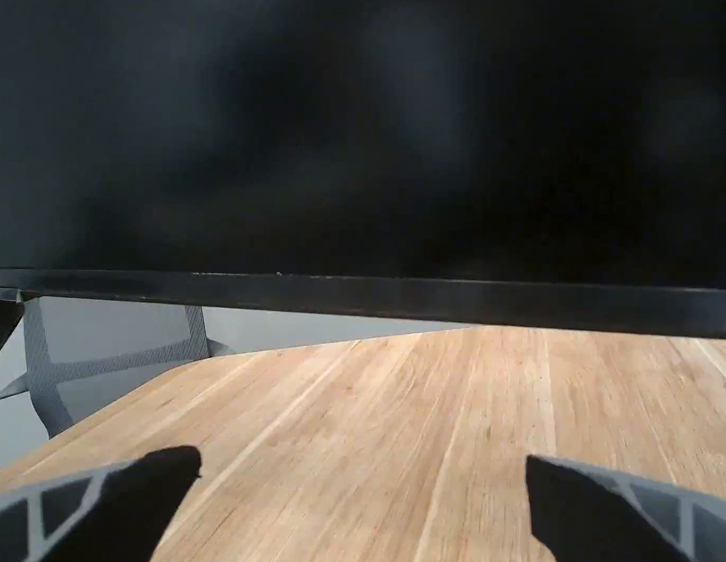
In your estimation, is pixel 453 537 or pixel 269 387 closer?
pixel 453 537

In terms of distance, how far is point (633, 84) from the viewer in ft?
0.417

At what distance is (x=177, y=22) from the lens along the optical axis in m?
0.175

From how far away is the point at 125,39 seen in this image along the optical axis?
0.185 meters

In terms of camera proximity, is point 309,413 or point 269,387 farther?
point 269,387

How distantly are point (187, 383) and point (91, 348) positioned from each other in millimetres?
628

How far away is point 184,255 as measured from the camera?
201mm

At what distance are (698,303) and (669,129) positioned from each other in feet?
0.155

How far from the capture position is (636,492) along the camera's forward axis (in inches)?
3.16

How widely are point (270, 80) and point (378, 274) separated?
7.2cm

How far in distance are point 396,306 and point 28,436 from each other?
2.145 m

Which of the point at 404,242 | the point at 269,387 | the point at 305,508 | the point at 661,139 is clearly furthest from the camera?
the point at 269,387

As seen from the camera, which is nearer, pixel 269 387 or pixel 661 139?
pixel 661 139

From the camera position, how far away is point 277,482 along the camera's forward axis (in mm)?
426

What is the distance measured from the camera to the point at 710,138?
0.403 ft

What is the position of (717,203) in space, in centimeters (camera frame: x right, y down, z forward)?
(9.2, -2.1, 12.6)

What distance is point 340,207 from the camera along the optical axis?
169 mm

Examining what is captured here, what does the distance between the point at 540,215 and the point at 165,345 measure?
1212 millimetres

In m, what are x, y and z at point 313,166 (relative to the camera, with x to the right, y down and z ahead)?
(-0.016, -0.038, 0.169)

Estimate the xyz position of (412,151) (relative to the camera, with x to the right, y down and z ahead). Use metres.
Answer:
(0.015, -0.039, 0.155)

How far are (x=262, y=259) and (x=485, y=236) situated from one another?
81 millimetres

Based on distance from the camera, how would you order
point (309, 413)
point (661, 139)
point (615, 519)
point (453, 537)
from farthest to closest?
point (309, 413) → point (453, 537) → point (661, 139) → point (615, 519)

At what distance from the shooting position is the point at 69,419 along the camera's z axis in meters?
1.200
